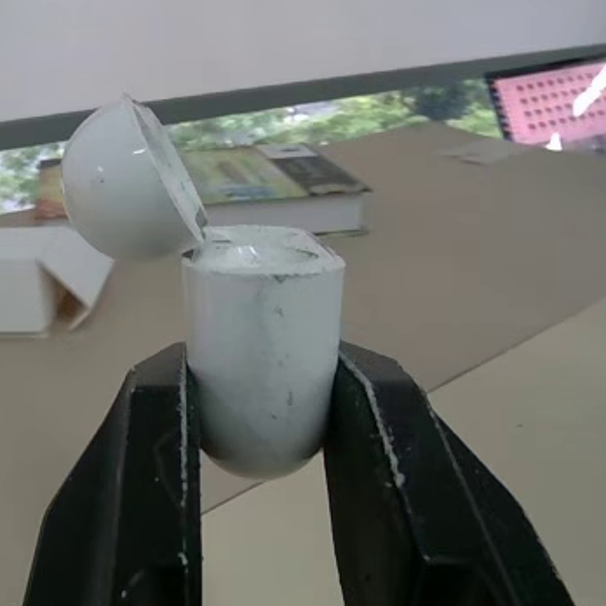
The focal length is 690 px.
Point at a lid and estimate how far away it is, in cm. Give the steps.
Position in the image: (129, 195)
Edges: (89, 117), (158, 255)
Size in pixels = sqrt((158 - 89)^2 + (255 - 117)^2) = 154 px
Real size ≈ 2.1 cm
Distance = focal length * real size / size in pixels = 690 * 2.1 / 154 = 9.4 cm
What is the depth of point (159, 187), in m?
0.09
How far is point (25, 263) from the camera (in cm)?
41.6
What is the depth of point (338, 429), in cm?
8.4
